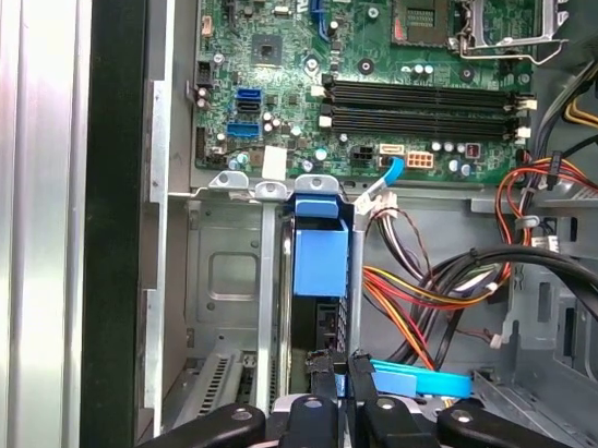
[request] How far from the camera would you say pixel 369,152 is? [centimetres] Round it. Don't use digits.
[reply] thirty-one centimetres
[request] How far from the camera would you say pixel 345,327 is? [centimetres] Round it. Don't use digits.
[reply] eighteen centimetres
[request] How far from the camera would you say pixel 98,0 is? [centimetres] Round it. Don't use digits.
[reply] fifteen centimetres
[request] How far from the camera would you say pixel 55,394 is? [centimetres] Round it. Don't use digits.
[reply] thirty-three centimetres
[request] How far from the camera would you say pixel 518,150 is? [centimetres] Round it. Don't use digits.
[reply] thirty-two centimetres
[request] How far from the camera would you say pixel 546,432 is? [centimetres] Round it. Don't use digits.
[reply] twenty-four centimetres
[request] Tell me how far into the scene pixel 58,129 sits, measured from the camera. [centimetres] Round it. Don't use digits.
[reply] thirty-two centimetres
